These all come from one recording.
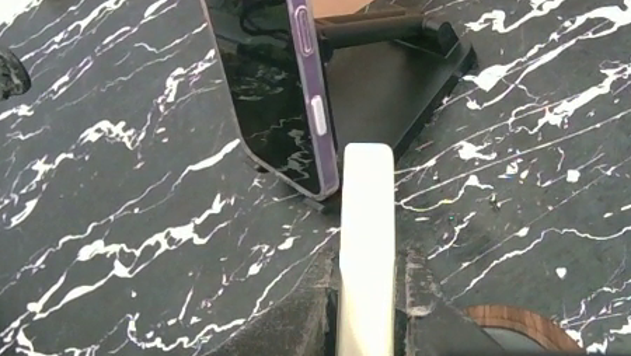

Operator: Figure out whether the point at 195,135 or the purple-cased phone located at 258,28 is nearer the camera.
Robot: the purple-cased phone located at 258,28
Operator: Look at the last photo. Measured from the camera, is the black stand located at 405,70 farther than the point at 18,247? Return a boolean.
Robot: false
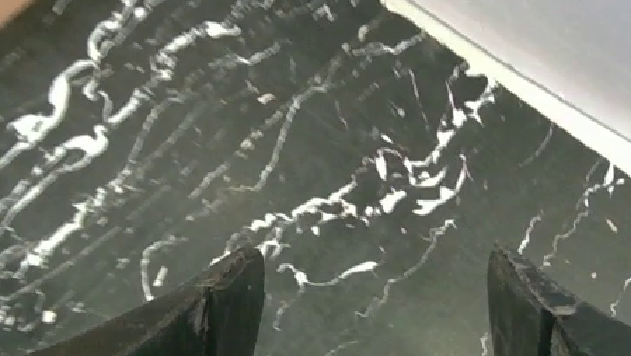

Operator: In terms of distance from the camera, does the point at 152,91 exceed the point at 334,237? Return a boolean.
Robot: true
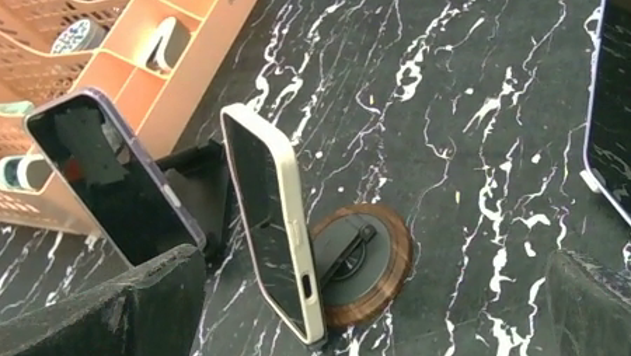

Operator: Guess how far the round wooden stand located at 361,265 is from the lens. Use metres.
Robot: approximately 0.421 m
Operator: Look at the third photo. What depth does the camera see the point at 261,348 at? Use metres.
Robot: approximately 0.440 m
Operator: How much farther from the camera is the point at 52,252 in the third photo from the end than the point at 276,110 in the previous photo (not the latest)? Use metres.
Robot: 0.073 m
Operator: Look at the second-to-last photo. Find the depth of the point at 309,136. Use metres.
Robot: approximately 0.343 m
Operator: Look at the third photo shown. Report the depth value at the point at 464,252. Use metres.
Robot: approximately 0.389 m
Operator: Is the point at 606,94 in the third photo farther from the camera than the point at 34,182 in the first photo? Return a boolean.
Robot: false
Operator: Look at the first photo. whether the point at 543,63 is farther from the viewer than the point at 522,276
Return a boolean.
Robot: true
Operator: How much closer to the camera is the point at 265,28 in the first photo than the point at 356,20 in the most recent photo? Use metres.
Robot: 0.331 m
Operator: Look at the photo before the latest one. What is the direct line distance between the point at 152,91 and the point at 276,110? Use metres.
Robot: approximately 0.083 m
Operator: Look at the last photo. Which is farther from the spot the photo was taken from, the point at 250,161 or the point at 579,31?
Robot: the point at 579,31
